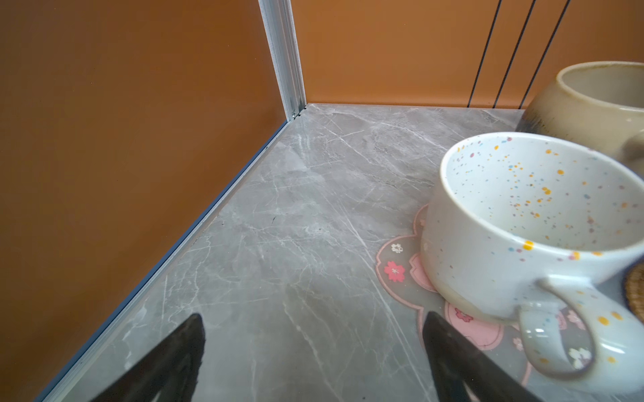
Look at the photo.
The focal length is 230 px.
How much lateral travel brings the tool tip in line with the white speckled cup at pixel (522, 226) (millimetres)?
right 161 mm
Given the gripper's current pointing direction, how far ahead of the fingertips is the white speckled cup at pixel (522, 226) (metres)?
0.084 m
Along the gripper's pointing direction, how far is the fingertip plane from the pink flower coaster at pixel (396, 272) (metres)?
0.086 m
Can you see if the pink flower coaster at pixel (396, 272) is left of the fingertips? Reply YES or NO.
NO
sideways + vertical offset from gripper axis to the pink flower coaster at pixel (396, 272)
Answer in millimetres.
right 71 mm / down 55 mm
